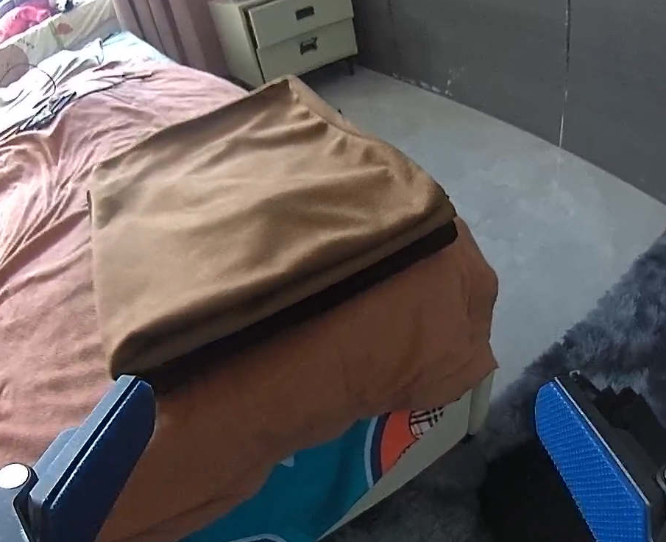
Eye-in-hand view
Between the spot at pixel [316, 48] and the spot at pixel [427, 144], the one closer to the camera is the spot at pixel [427, 144].
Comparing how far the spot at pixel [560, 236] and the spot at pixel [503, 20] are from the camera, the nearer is the spot at pixel [560, 236].
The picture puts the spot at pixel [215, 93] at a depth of 0.74m.
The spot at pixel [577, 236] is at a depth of 1.06m.
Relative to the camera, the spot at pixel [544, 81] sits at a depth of 1.28m.
